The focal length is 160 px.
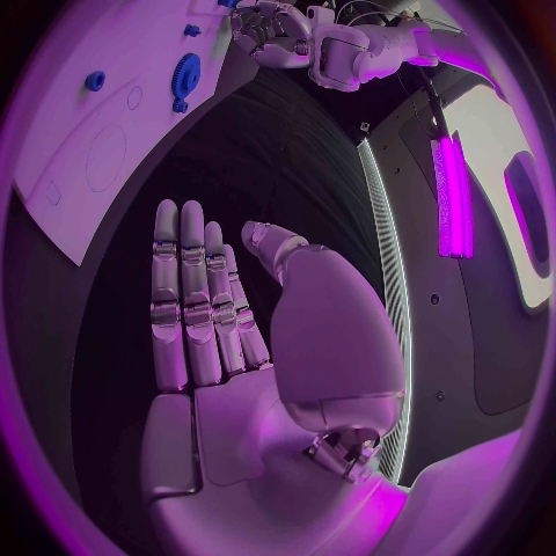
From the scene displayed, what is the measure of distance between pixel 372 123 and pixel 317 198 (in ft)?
7.191

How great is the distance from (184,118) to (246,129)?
765 millimetres

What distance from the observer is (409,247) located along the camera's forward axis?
43.60 inches

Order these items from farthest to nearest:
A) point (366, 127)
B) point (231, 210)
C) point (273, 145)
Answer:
point (366, 127) > point (273, 145) > point (231, 210)

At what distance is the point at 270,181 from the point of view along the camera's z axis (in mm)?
785

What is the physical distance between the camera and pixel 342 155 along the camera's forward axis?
4.754ft

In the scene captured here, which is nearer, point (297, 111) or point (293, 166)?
point (293, 166)

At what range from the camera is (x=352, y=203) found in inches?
48.30

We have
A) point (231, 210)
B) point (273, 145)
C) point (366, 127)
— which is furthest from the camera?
point (366, 127)

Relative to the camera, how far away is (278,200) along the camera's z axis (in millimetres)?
779

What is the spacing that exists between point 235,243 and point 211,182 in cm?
26.0

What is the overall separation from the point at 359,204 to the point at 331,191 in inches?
17.17

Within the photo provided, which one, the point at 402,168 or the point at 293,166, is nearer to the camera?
the point at 293,166

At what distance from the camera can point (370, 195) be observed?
59.77 inches

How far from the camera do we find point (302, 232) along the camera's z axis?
0.809 meters

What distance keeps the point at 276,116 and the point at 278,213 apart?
0.833 meters

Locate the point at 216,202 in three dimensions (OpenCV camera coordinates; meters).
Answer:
(-0.245, -0.256, 0.602)

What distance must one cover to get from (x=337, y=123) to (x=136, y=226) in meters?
2.697

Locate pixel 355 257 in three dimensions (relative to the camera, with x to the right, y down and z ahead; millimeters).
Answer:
(573, -116, 1019)

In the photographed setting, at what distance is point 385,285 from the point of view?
1.138 metres

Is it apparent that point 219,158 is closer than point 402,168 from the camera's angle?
Yes

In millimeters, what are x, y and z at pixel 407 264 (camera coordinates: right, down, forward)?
(1195, -97, 1103)

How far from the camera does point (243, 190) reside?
27.00 inches
